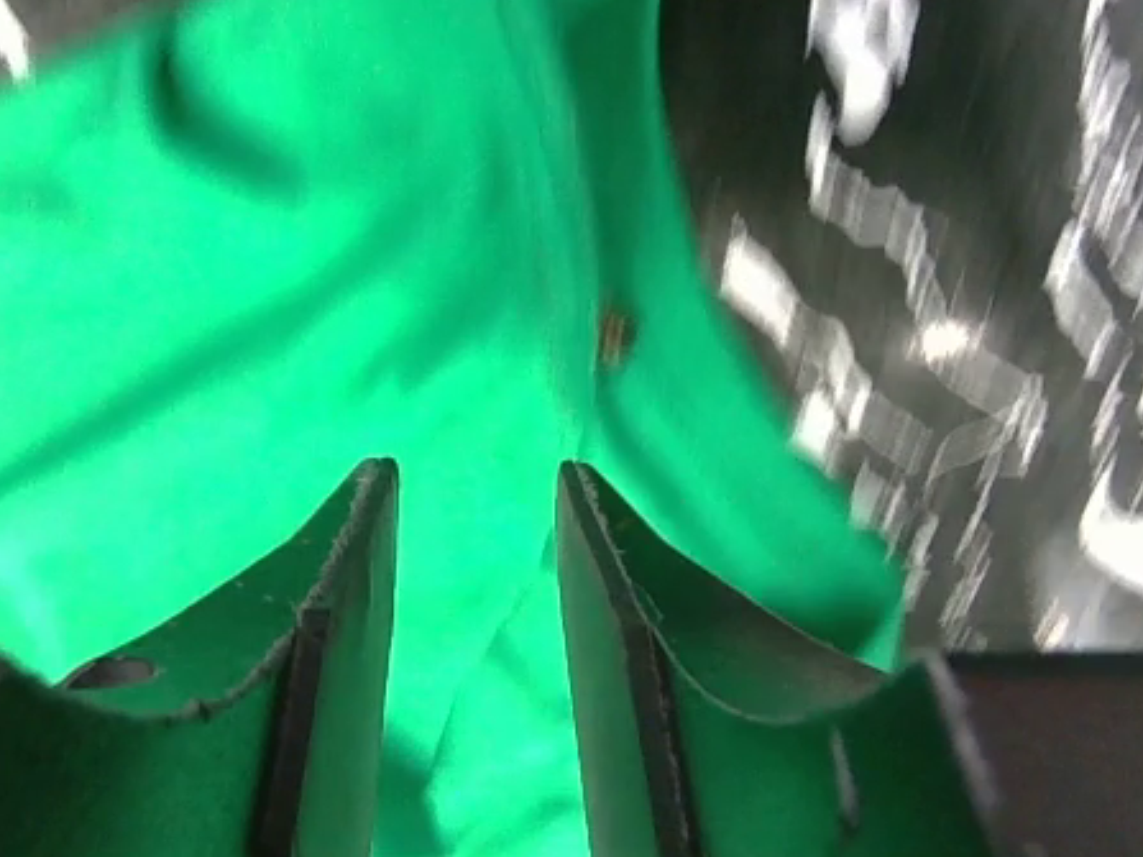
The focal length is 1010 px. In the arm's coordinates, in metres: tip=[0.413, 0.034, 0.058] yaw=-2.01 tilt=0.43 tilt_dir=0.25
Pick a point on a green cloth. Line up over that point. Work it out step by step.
Green cloth: at (29, 364)
Spot straight below the gripper: (543, 335)
Gap right in the picture ≈ -0.117 m
Gap up in the picture ≈ -0.024 m
Picture right, in the arm's axes = (cos(yaw), sin(yaw)) = (cos(-2.01), sin(-2.01)) = (-0.425, -0.905)
Picture up, in the arm's axes = (-sin(yaw), cos(yaw)) = (0.905, -0.425)
Move = gap right * picture right + gap up * picture up = -0.117 * (-0.425, -0.905) + (-0.024) * (0.905, -0.425) = (0.028, 0.116) m
Goal = tip + move = (0.413, 0.034) + (0.028, 0.116) = (0.441, 0.150) m
Length of the move = sqrt(0.028^2 + 0.116^2) = 0.119 m
Already lined up (within 0.02 m)? 0.119 >= 0.02, so no
